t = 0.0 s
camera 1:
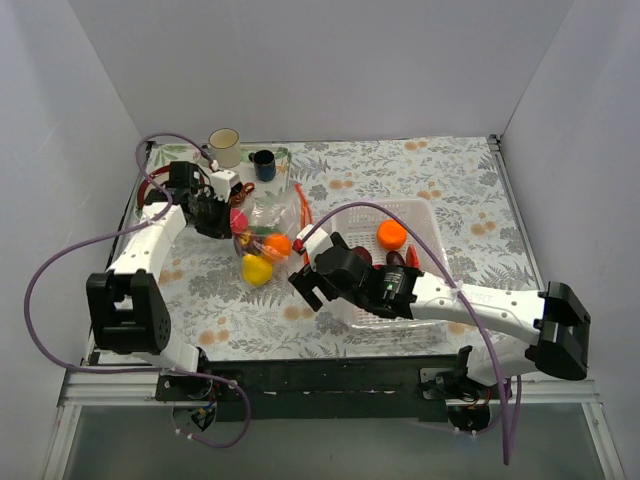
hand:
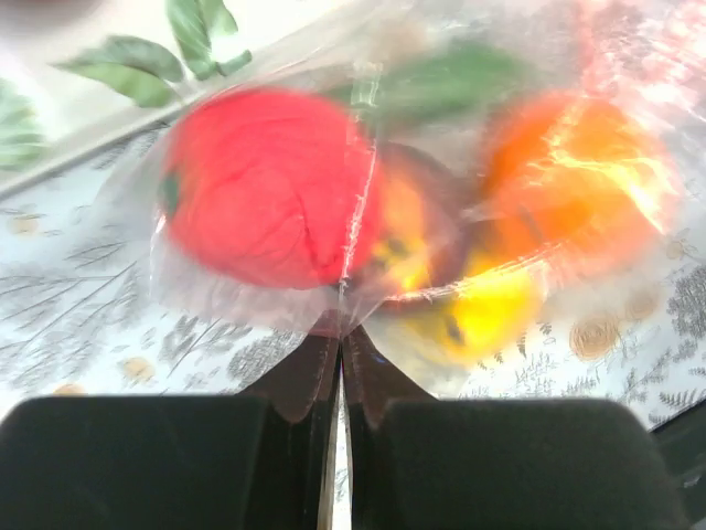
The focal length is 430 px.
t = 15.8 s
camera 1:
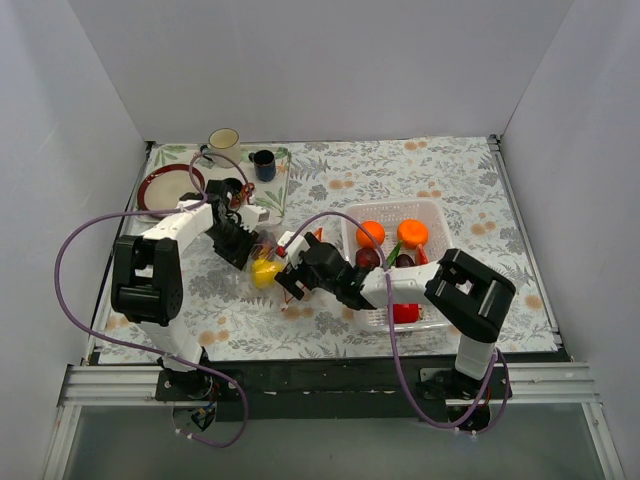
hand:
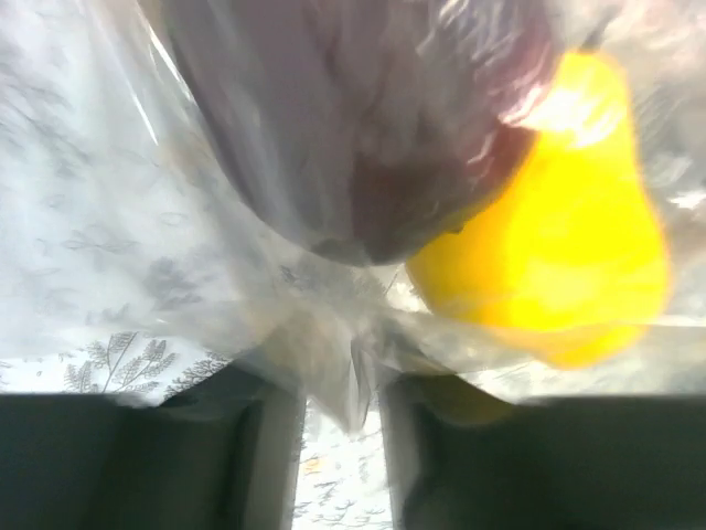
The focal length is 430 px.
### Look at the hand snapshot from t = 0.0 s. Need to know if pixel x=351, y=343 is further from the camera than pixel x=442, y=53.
no

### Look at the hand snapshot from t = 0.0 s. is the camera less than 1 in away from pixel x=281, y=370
no

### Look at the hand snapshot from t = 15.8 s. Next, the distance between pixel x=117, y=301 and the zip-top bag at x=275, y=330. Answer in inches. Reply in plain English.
Roughly 2.3 in in a straight line.

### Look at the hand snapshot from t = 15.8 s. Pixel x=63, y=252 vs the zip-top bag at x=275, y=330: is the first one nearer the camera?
yes

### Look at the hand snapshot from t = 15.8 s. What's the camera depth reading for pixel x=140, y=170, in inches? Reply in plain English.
5.2 in or so.

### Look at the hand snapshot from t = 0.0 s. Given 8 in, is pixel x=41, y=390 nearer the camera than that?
no

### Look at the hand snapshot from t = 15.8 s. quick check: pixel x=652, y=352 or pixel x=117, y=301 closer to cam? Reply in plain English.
That's pixel x=117, y=301.

